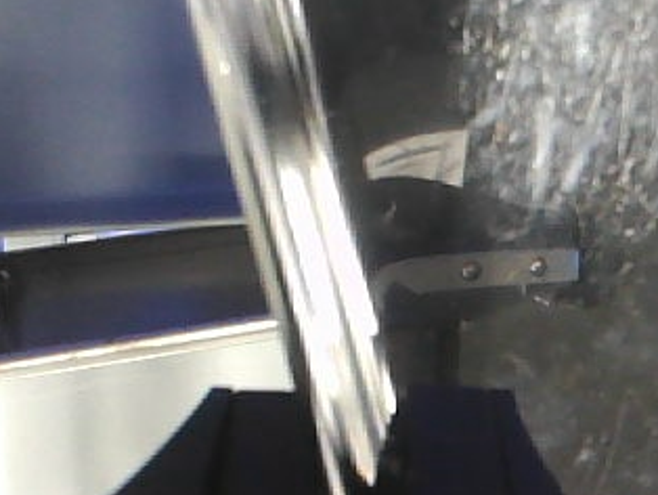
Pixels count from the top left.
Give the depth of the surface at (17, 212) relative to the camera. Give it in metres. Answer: 0.228 metres
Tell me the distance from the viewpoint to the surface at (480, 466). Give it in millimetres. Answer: 96 millimetres
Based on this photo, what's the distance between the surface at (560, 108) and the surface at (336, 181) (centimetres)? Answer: 4.3 centimetres
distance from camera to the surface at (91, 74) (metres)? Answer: 0.229 metres
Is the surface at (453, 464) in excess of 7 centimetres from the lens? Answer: yes
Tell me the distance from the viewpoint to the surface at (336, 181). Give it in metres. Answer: 0.187 metres
